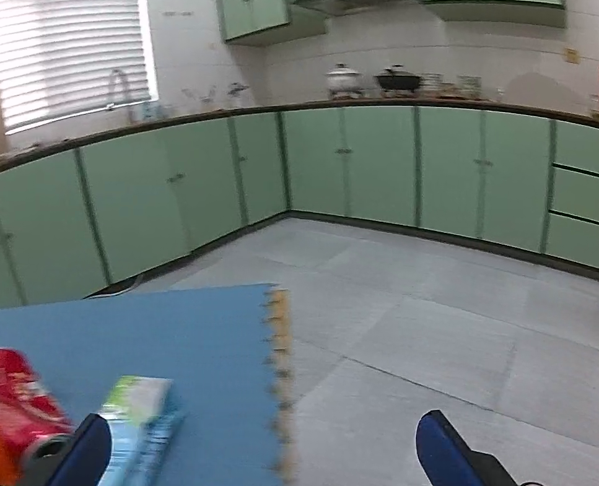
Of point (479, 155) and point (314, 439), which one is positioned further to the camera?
point (479, 155)

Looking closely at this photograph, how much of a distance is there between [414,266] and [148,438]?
1.642m

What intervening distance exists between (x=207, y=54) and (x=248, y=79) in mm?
436

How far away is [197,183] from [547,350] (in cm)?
178.7

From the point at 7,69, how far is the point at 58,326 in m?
1.931

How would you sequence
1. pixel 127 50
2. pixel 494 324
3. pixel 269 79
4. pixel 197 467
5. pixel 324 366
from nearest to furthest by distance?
pixel 197 467 < pixel 324 366 < pixel 494 324 < pixel 127 50 < pixel 269 79

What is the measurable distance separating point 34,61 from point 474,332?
246.9 centimetres

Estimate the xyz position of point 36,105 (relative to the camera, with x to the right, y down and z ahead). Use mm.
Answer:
(-1390, -827, 1628)

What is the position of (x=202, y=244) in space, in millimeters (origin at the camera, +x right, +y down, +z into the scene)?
(-531, 0, 2062)

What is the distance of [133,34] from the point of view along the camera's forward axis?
2.030m

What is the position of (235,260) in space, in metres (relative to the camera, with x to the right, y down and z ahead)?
(-0.330, 0.088, 1.955)

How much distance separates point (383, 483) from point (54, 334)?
0.700 metres

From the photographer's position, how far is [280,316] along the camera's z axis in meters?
0.419

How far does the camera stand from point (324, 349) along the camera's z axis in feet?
3.866

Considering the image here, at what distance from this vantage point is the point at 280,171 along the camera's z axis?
2514 millimetres

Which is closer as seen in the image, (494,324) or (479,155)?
(494,324)

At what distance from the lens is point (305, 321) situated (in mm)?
1352

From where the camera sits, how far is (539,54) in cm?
174.5

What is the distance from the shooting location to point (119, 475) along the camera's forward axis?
0.182 meters

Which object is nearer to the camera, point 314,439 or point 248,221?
point 314,439

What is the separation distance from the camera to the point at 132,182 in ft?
5.481

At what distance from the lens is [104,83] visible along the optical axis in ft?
6.364

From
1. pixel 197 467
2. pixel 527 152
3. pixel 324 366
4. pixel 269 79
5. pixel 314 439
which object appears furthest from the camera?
pixel 269 79
